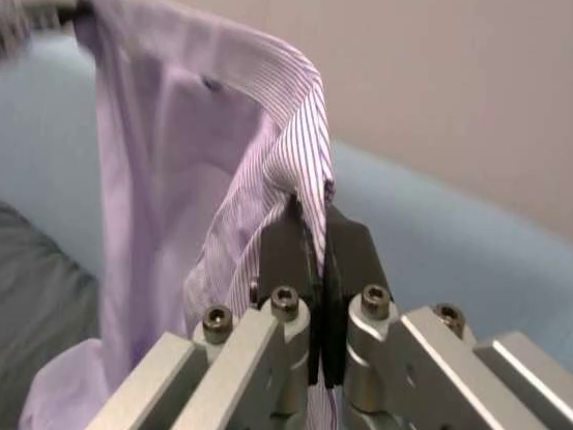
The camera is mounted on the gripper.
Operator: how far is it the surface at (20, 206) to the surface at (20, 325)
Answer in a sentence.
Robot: The distance is about 46.0 centimeters.
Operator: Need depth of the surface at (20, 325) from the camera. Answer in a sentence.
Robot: It's roughly 56.9 centimeters from the lens.
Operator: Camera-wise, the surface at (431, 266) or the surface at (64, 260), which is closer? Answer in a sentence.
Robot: It looks like the surface at (431, 266) is nearer.
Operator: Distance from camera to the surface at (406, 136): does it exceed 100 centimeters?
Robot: no
